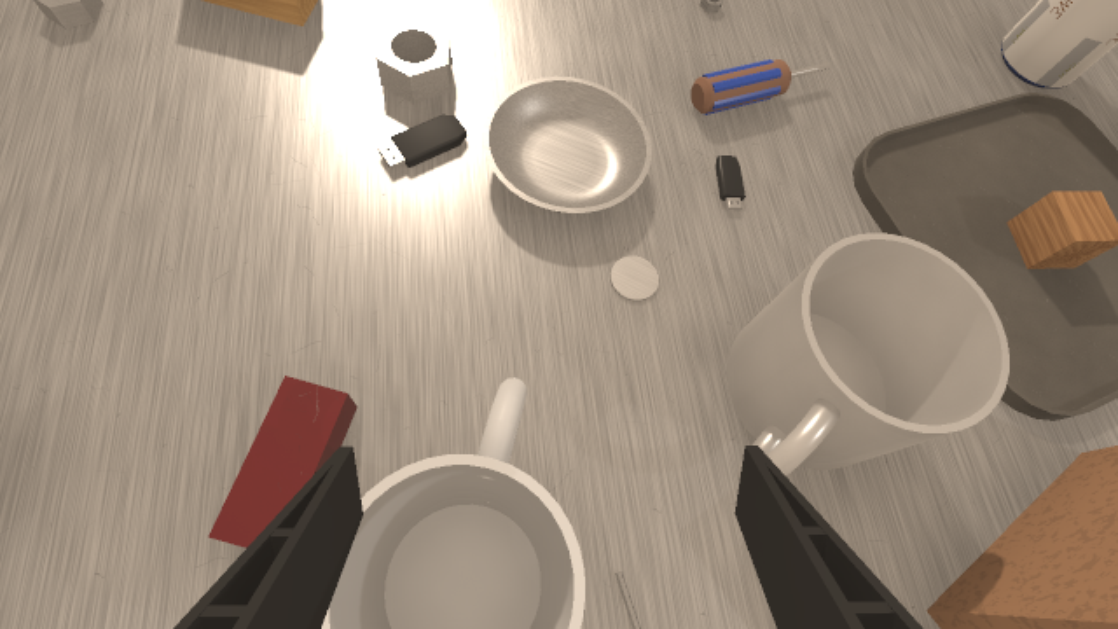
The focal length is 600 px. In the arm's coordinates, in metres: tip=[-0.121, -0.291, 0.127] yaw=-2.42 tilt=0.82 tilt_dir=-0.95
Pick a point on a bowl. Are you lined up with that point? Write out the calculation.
Bowl: at (566, 144)
Going straight down, the gripper lands at: (516, 529)
Error right in the picture ≈ 0.025 m
Error up in the picture ≈ 0.204 m
Picture right, in the arm's axes = (cos(yaw), sin(yaw)) = (cos(-2.42), sin(-2.42)) = (-0.751, -0.661)
Picture up, in the arm's axes = (-sin(yaw), cos(yaw)) = (0.661, -0.751)
Move = error right * picture right + error up * picture up = 0.025 * (-0.751, -0.661) + 0.204 * (0.661, -0.751) = (0.116, -0.170) m
New position = tip + move = (-0.121, -0.291) + (0.116, -0.170) = (-0.005, -0.461) m
Length of the move = sqrt(0.116^2 + (-0.170)^2) = 0.206 m
Lined up (within 0.02 m)? 0.206 >= 0.02, so no
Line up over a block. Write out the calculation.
Block: at (283, 456)
Going straight down, the gripper lands at: (516, 529)
Error right in the picture ≈ -0.092 m
Error up in the picture ≈ 0.025 m
Picture right, in the arm's axes = (cos(yaw), sin(yaw)) = (cos(-2.42), sin(-2.42)) = (-0.751, -0.661)
Picture up, in the arm's axes = (-sin(yaw), cos(yaw)) = (0.661, -0.751)
Move = error right * picture right + error up * picture up = -0.092 * (-0.751, -0.661) + 0.025 * (0.661, -0.751) = (0.086, 0.042) m
New position = tip + move = (-0.121, -0.291) + (0.086, 0.042) = (-0.035, -0.249) m
Length of the move = sqrt(0.086^2 + 0.042^2) = 0.096 m
Already lined up (within 0.02 m)? 0.096 >= 0.02, so no
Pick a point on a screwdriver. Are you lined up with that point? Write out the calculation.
Screwdriver: at (745, 84)
Going straight down, the gripper lands at: (516, 529)
Error right in the picture ≈ 0.127 m
Error up in the picture ≈ 0.243 m
Picture right, in the arm's axes = (cos(yaw), sin(yaw)) = (cos(-2.42), sin(-2.42)) = (-0.751, -0.661)
Picture up, in the arm's axes = (-sin(yaw), cos(yaw)) = (0.661, -0.751)
Move = error right * picture right + error up * picture up = 0.127 * (-0.751, -0.661) + 0.243 * (0.661, -0.751) = (0.065, -0.266) m
New position = tip + move = (-0.121, -0.291) + (0.065, -0.266) = (-0.056, -0.557) m
Length of the move = sqrt(0.065^2 + (-0.266)^2) = 0.274 m
Lined up (within 0.02 m)? 0.274 >= 0.02, so no
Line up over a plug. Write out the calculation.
Plug: at (423, 142)
Going straight down, the gripper lands at: (516, 529)
Error right in the picture ≈ -0.054 m
Error up in the picture ≈ 0.195 m
Picture right, in the arm's axes = (cos(yaw), sin(yaw)) = (cos(-2.42), sin(-2.42)) = (-0.751, -0.661)
Picture up, in the arm's axes = (-sin(yaw), cos(yaw)) = (0.661, -0.751)
Move = error right * picture right + error up * picture up = -0.054 * (-0.751, -0.661) + 0.195 * (0.661, -0.751) = (0.169, -0.111) m
New position = tip + move = (-0.121, -0.291) + (0.169, -0.111) = (0.048, -0.402) m
Length of the move = sqrt(0.169^2 + (-0.111)^2) = 0.202 m
Already lined up (within 0.02 m)? 0.202 >= 0.02, so no
